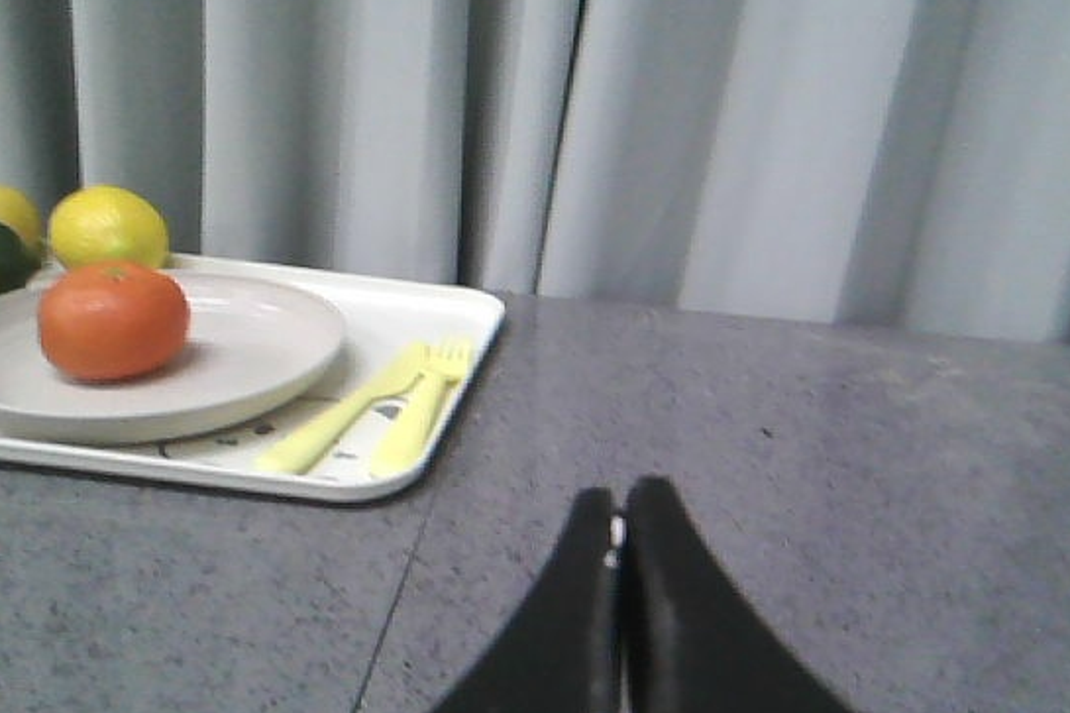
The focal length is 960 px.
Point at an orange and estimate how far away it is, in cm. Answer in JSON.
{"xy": [114, 319], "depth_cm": 48.9}
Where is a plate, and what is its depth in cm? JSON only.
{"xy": [262, 342], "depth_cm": 57.7}
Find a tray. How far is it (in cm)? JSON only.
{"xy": [389, 313], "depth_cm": 65.0}
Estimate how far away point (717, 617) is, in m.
0.08
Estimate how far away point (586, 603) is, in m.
0.09
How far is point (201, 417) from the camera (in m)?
0.45
